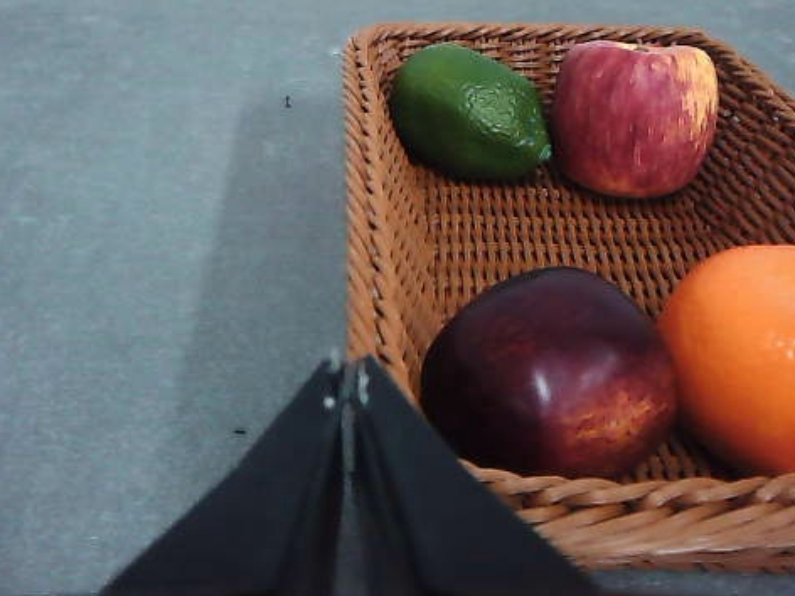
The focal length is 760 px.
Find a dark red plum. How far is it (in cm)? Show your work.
Location: (549, 369)
Opposite edges: (423, 366), (675, 376)
Span in the image = √((675 − 423)² + (376 − 366)²) = 252 px
Real span ≈ 6.9 cm
Depth = focal length × real span / span in the image = 760 × 6.9 / 252 = 20.8 cm
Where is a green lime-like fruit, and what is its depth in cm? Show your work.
Location: (469, 110)
Opposite edges: (391, 84), (552, 150)
Span in the image = √((552 − 391)² + (150 − 84)²) = 174 px
Real span ≈ 8.2 cm
Depth = focal length × real span / span in the image = 760 × 8.2 / 174 = 35.8 cm
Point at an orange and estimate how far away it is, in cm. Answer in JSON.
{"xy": [780, 354], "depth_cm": 20.5}
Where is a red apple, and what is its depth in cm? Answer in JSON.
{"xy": [634, 117], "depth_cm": 32.6}
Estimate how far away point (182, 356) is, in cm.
28.8
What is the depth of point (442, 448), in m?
0.10
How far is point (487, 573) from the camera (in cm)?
7.1
